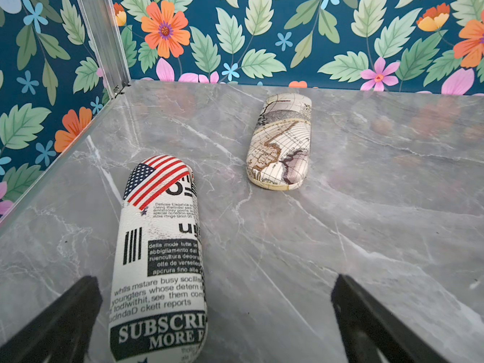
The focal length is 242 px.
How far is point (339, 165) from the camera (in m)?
0.279
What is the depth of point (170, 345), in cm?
13.3
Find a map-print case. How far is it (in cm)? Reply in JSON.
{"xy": [282, 142], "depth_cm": 24.0}
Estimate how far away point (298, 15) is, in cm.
37.0
